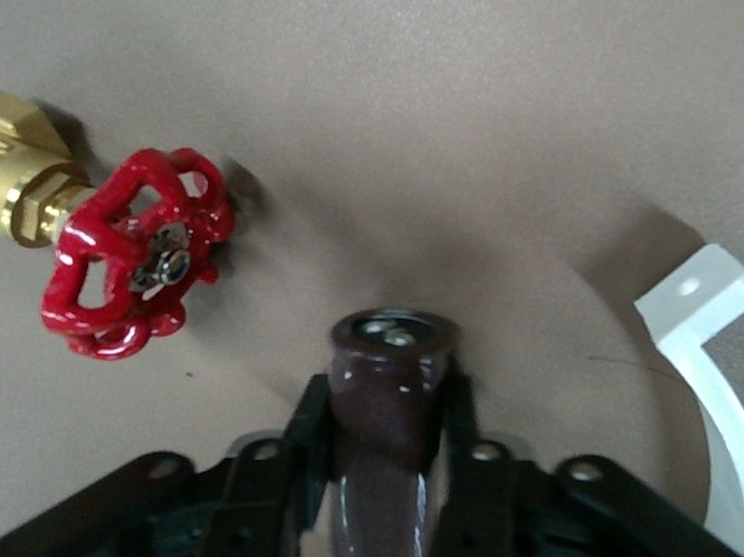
Could you tell me how long the small red-handled valve at pixel (152,251) is in the real world? In m, please. 0.046 m
If you stretched a string from the dark cylindrical capacitor at pixel (388,372) straight to the small red-handled valve at pixel (152,251), how long would it be? In m, please. 0.058 m
